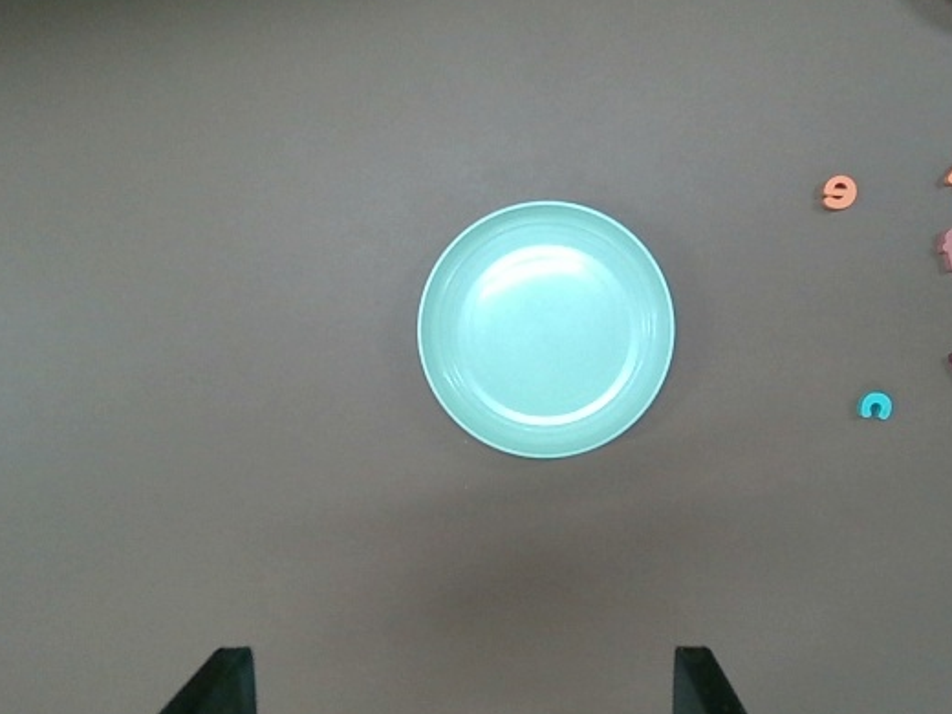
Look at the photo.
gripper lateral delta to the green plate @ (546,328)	Right by 3.8 centimeters
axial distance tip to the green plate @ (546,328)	40.7 centimeters
